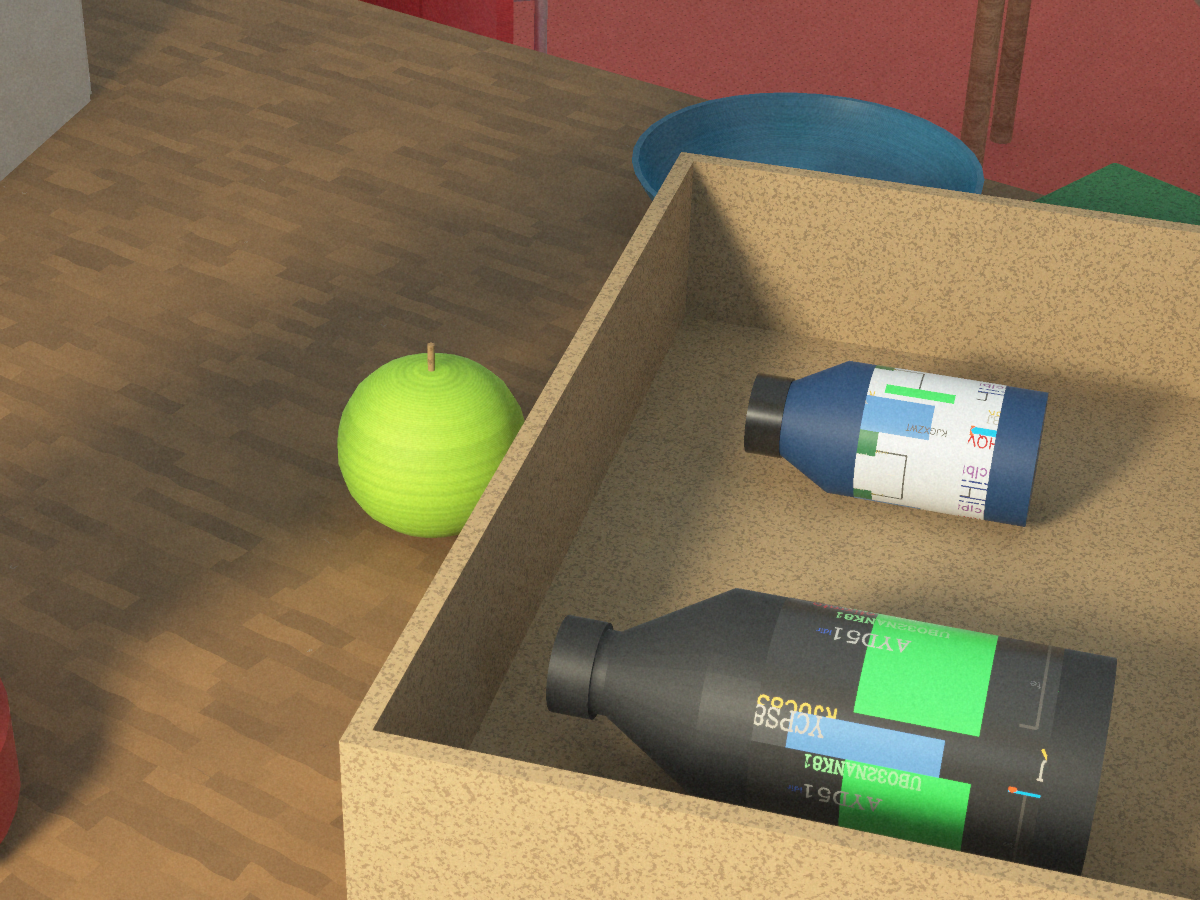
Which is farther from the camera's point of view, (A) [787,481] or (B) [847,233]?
(B) [847,233]

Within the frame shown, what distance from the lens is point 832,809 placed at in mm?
618

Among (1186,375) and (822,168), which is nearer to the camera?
(1186,375)

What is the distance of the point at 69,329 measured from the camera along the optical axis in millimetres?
891

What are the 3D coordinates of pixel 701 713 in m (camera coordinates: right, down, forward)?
(0.029, 0.075, 0.617)

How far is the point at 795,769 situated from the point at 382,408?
0.690 ft

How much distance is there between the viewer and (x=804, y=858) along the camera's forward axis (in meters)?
0.544

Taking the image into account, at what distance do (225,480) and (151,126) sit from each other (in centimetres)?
31.9

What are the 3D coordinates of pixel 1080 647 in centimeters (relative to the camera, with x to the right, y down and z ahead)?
(16.2, 6.6, 72.5)

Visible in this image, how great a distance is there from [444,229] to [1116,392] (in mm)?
308

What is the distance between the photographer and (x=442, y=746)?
1.856 feet

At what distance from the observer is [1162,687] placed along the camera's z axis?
0.708 m

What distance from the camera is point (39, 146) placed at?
1.036 metres

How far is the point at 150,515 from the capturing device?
2.561ft

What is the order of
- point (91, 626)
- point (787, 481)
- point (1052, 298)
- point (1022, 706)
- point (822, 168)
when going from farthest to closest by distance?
1. point (822, 168)
2. point (1052, 298)
3. point (787, 481)
4. point (91, 626)
5. point (1022, 706)

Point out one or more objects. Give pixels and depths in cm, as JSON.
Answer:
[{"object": "bottle", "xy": [856, 720], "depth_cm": 60.8}]

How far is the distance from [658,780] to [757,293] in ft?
0.939

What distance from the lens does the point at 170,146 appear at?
1.040 metres
